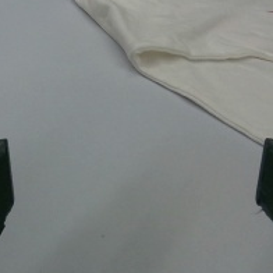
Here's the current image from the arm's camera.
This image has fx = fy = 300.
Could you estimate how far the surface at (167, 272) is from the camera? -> Approx. 170 mm
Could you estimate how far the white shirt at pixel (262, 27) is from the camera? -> Approx. 337 mm
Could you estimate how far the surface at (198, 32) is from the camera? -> Approx. 313 mm
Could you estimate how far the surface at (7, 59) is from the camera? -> Approx. 265 mm
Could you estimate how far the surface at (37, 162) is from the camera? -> Approx. 203 mm
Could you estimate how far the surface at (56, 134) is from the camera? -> Approx. 219 mm
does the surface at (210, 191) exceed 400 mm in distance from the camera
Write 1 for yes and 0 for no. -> 0
